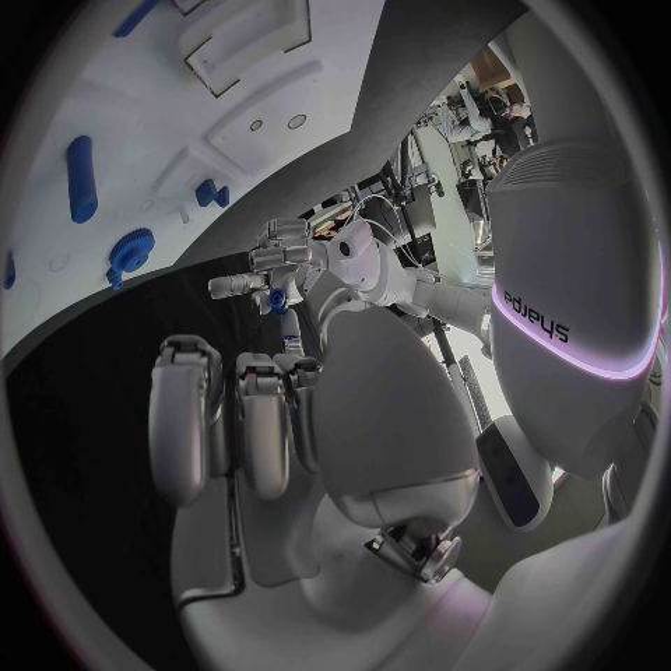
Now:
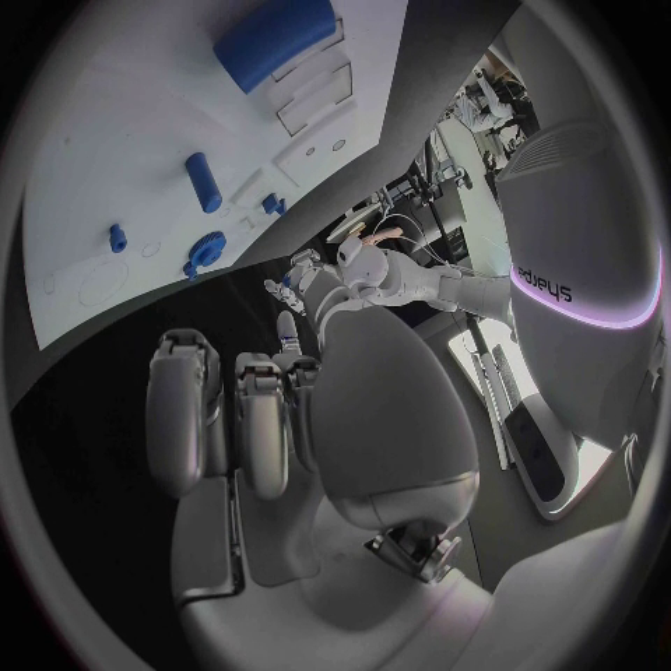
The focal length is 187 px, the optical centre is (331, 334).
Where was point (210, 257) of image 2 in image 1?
[134, 262]
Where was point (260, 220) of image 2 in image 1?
[197, 213]
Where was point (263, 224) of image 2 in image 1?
[204, 217]
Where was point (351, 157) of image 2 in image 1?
[315, 142]
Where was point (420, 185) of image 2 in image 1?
[393, 187]
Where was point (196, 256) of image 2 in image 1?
[117, 261]
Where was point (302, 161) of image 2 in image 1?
[246, 138]
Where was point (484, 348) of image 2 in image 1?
[451, 359]
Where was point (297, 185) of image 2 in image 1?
[243, 170]
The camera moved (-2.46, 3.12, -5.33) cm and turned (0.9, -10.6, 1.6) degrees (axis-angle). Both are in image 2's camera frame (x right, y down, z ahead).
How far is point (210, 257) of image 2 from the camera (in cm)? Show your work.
Same point in image 1: (134, 262)
Lens distortion: too large to triangulate
Depth by eye ≈ 23.2 cm
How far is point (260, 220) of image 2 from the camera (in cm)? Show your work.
Same point in image 1: (197, 213)
Lens distortion: too large to triangulate
Depth by eye ≈ 29.7 cm
